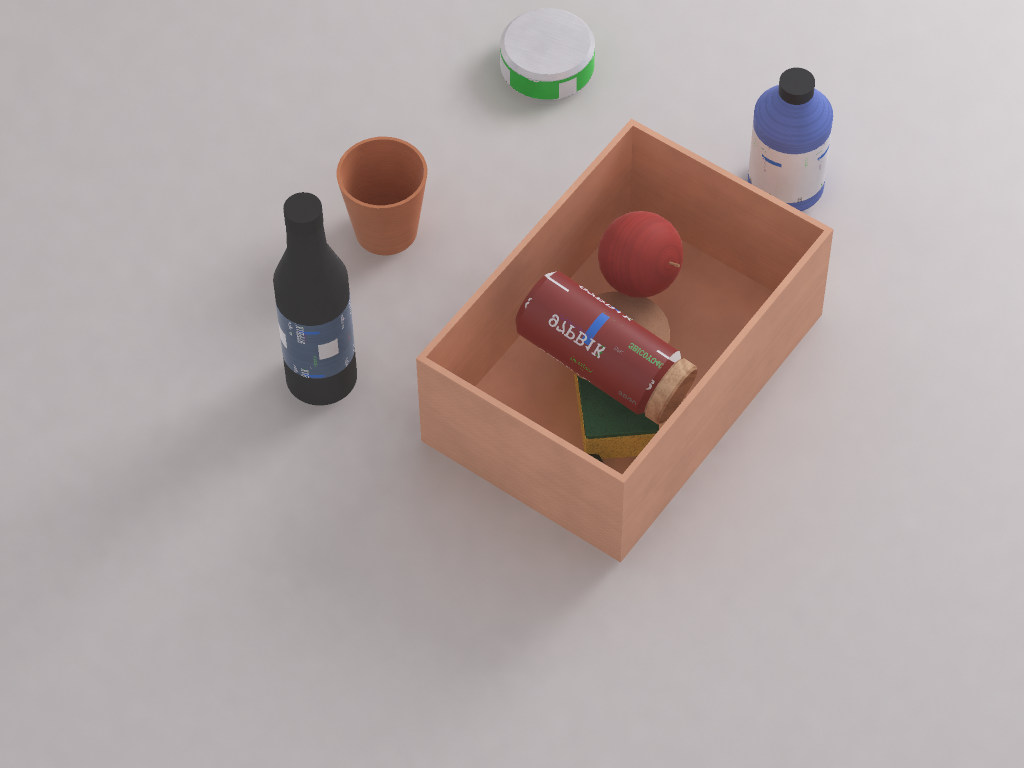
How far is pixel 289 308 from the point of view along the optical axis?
232.3 centimetres

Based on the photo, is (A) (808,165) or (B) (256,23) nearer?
(A) (808,165)

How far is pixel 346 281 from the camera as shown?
7.637ft

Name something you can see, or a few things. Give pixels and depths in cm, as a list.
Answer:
- bottle (791, 140): 245.7 cm
- cup (383, 192): 252.9 cm

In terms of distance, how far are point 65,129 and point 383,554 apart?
530 mm

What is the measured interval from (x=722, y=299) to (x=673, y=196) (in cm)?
9.7

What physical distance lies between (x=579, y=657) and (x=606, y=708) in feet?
0.162

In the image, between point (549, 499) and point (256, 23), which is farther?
point (256, 23)

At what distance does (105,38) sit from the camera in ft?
8.716

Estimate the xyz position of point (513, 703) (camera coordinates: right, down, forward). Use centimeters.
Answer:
(0.1, 24.9, 227.2)

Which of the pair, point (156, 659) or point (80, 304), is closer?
point (156, 659)

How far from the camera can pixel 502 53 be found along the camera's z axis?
2601 millimetres

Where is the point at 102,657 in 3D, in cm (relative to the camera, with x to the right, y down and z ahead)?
(-32.2, 21.5, 229.8)

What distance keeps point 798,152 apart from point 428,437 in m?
0.399

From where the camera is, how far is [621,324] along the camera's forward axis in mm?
2333

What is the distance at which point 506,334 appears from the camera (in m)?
2.435

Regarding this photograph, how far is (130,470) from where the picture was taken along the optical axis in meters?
2.395

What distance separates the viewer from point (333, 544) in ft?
7.722
